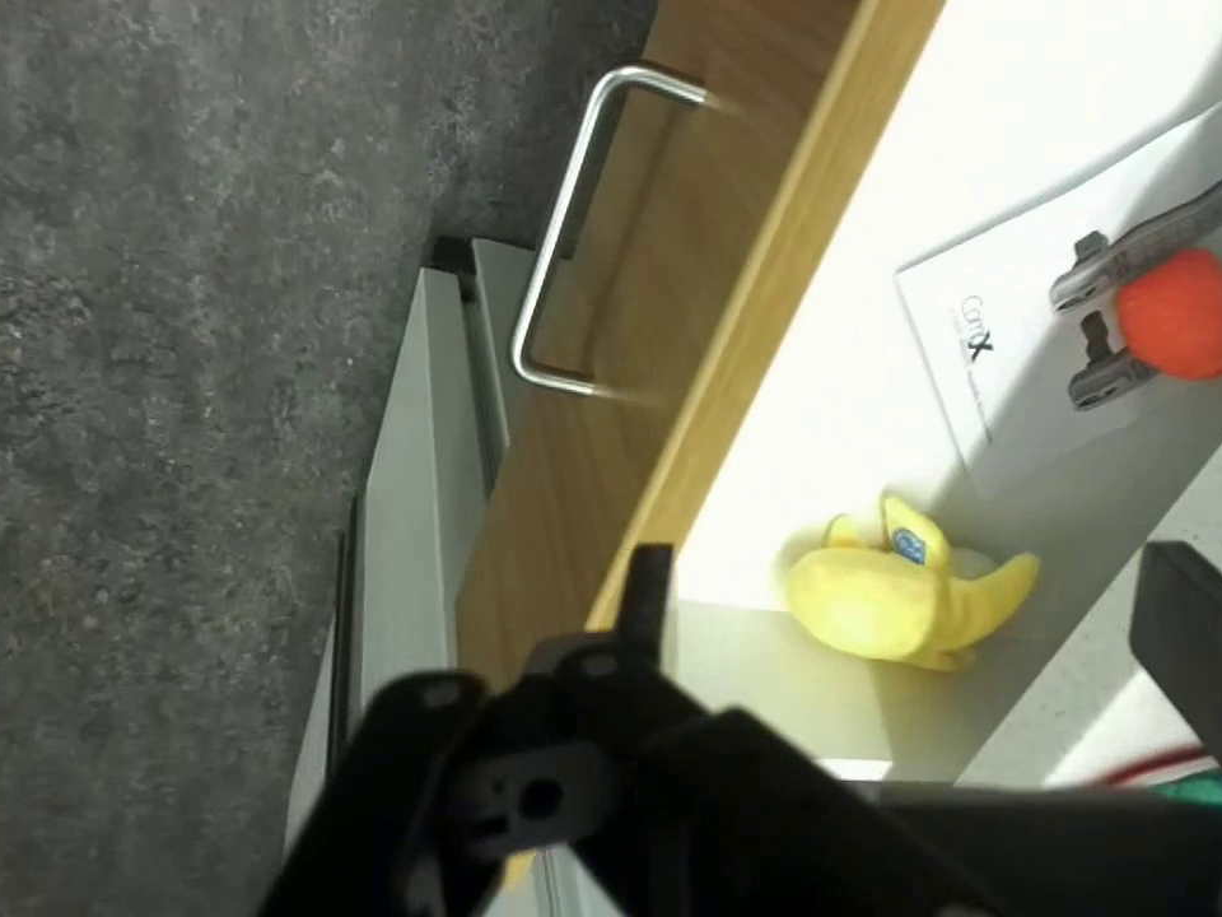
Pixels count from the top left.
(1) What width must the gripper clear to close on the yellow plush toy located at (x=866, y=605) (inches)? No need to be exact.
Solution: The yellow plush toy located at (x=866, y=605) is roughly 4 inches across.
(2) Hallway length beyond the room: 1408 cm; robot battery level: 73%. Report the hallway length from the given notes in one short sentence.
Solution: The hallway is 1408 cm long.
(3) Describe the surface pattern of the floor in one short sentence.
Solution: The floor has a mottled, speckled dark grey pattern.
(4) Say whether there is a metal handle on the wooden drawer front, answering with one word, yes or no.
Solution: Yes
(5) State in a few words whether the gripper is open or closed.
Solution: The gripper is open.
